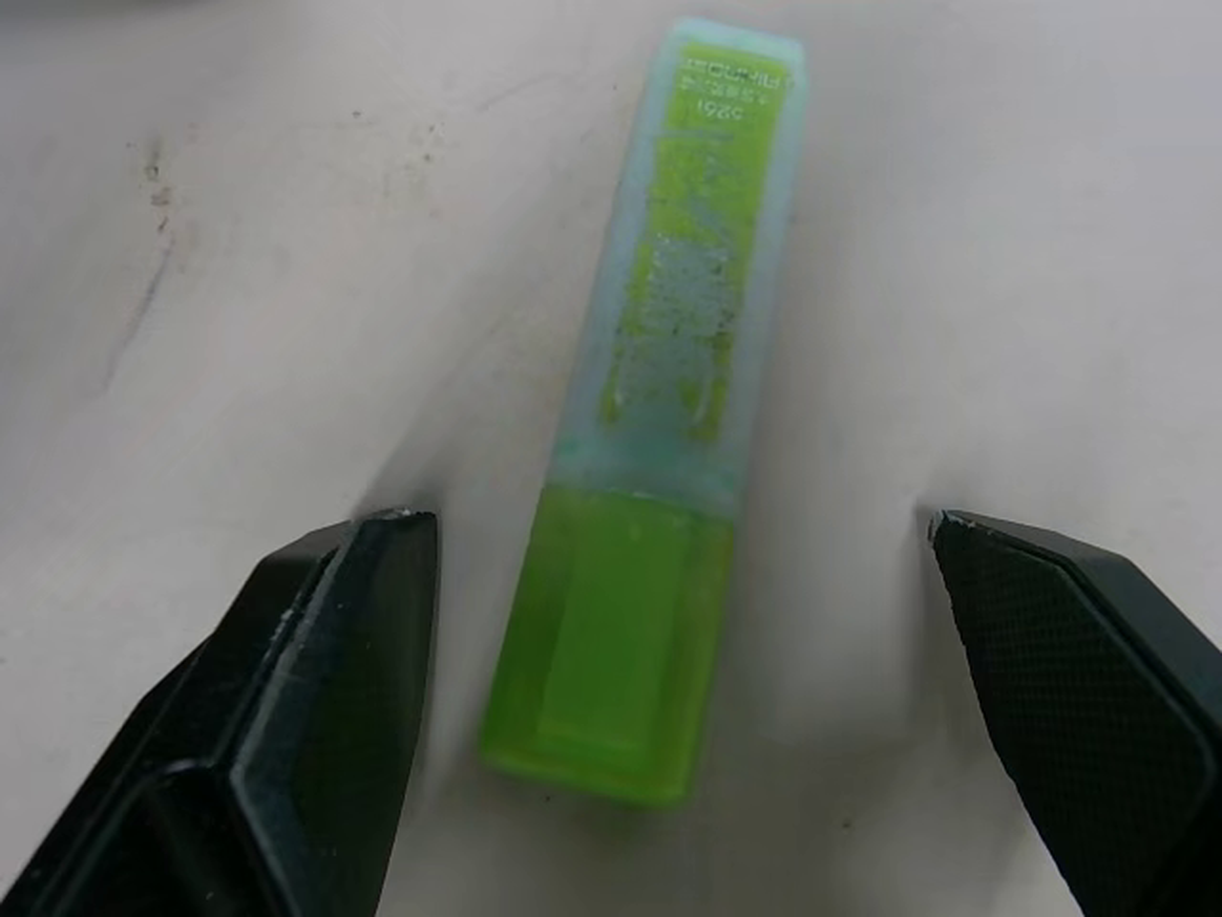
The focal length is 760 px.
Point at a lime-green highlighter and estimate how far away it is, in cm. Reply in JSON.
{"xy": [659, 432], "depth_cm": 9.3}
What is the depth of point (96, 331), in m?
0.10
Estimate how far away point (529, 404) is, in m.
0.10
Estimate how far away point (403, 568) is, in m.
0.08
